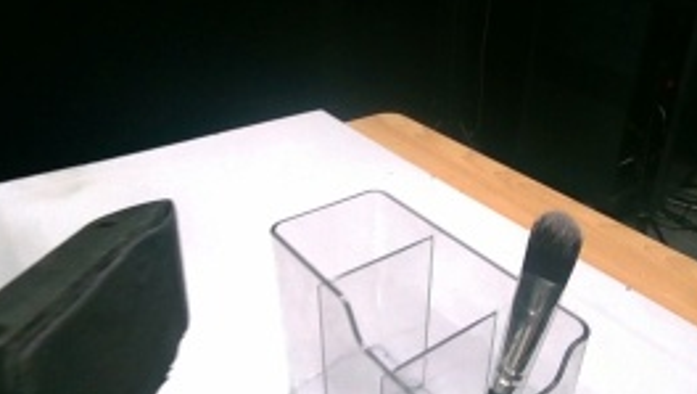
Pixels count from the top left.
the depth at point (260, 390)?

approx. 311 mm

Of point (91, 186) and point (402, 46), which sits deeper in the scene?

point (402, 46)

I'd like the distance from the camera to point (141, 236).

approx. 79 mm

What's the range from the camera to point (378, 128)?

approx. 661 mm

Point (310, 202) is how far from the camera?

approx. 483 mm

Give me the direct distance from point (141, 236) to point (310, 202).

approx. 404 mm

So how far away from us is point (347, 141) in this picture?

approx. 594 mm

